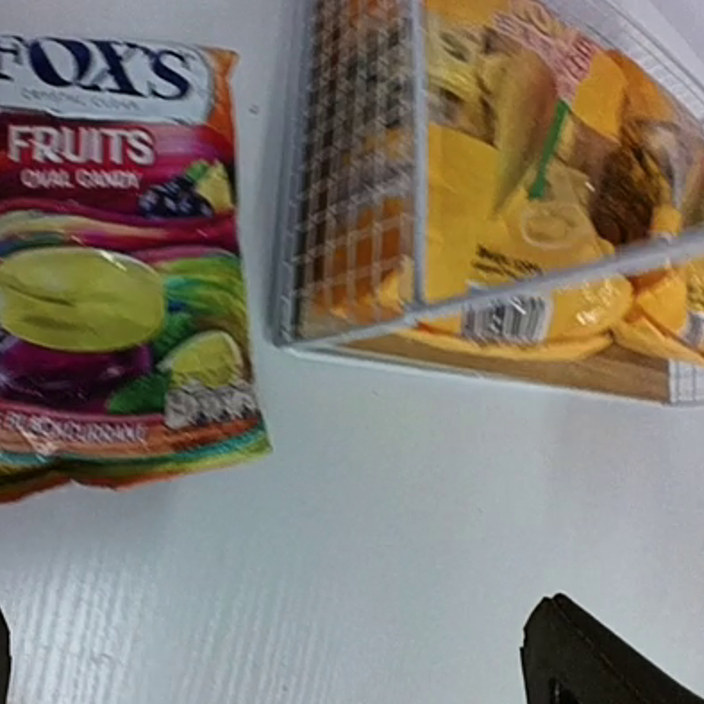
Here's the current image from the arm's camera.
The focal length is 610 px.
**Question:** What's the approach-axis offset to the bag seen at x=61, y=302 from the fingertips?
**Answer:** about 9.3 cm

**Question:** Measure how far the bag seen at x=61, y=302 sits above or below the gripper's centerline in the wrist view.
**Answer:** up 2.3 cm

